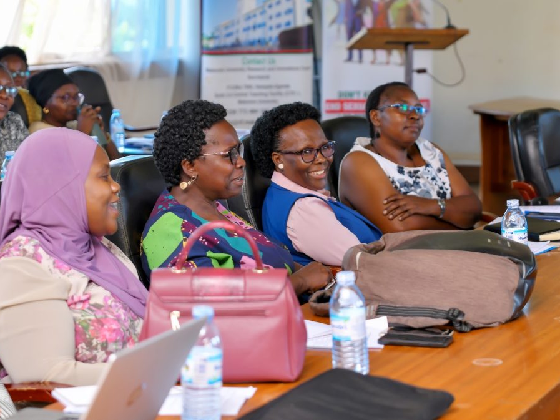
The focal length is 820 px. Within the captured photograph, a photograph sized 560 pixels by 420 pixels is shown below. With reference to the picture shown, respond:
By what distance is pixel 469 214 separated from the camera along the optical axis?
10.8 feet

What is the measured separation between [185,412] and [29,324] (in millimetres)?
480

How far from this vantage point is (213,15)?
6.77 metres

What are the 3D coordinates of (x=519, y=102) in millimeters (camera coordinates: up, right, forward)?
(864, 1918, 6541)

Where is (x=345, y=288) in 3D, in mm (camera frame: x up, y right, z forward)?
(-147, 123, 1527)

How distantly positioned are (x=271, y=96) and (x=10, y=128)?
2893mm

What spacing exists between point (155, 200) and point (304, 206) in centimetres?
54

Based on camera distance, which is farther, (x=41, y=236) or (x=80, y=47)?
(x=80, y=47)

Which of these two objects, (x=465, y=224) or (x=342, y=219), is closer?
(x=342, y=219)

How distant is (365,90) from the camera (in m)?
6.71

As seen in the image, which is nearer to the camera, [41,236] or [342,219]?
[41,236]

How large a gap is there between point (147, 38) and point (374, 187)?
396 cm

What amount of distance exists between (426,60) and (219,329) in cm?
562

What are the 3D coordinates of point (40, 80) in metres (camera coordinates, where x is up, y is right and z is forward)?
(0.76, -1.41, 4.78)

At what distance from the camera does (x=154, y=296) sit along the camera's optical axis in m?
1.47

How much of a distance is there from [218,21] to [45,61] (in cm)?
160

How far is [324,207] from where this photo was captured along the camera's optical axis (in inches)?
106

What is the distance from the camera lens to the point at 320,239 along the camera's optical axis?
2650 millimetres

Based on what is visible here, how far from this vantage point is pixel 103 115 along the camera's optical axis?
17.8 ft

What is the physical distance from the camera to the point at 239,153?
242cm

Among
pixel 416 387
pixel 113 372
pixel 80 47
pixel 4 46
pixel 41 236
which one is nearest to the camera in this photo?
pixel 113 372

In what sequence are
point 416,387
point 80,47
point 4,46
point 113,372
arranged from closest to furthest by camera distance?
1. point 113,372
2. point 416,387
3. point 4,46
4. point 80,47

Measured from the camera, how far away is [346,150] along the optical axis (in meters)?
3.48
